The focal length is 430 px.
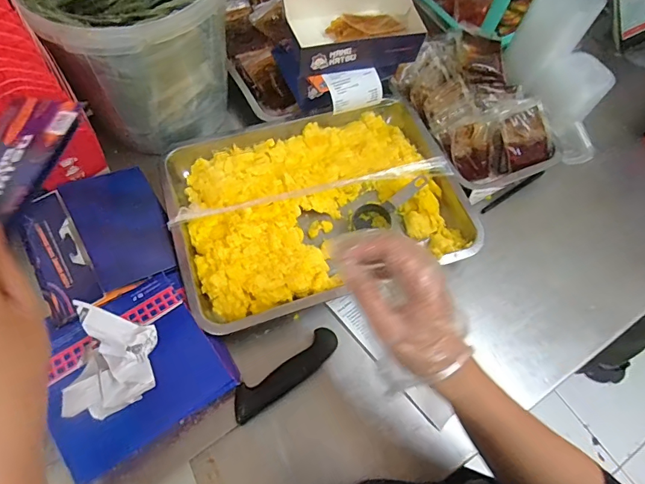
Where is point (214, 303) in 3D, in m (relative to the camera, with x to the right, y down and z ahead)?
(-0.135, 0.077, 0.526)

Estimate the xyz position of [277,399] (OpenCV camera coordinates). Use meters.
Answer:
(-0.054, 0.187, 0.507)

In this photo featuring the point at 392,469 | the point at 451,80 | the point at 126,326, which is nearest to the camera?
the point at 126,326

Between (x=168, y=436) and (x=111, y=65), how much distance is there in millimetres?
425

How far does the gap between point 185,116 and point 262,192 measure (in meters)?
0.156

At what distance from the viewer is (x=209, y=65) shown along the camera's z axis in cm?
56.6

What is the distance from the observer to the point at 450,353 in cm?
32.5

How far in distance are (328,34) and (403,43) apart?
11.6 cm

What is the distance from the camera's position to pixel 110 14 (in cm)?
52.3

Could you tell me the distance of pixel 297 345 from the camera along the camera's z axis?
0.526 m

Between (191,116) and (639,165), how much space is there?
75.1 cm

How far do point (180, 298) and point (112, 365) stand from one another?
108 millimetres

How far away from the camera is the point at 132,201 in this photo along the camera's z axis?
57.5 centimetres

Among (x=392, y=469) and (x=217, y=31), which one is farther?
(x=217, y=31)

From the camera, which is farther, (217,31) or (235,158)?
(235,158)

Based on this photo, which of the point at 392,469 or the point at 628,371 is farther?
the point at 628,371

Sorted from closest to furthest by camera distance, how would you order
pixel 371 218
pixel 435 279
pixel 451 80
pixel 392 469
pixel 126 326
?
pixel 435 279 < pixel 126 326 < pixel 392 469 < pixel 371 218 < pixel 451 80

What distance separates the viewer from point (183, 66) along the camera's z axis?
53.1 centimetres

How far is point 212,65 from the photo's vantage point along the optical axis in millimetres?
572

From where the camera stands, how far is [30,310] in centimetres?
29.8

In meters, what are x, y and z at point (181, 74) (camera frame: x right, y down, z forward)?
(-0.182, -0.216, 0.537)

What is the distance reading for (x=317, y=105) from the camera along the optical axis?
2.150 feet

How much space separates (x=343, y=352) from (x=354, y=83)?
0.381 meters
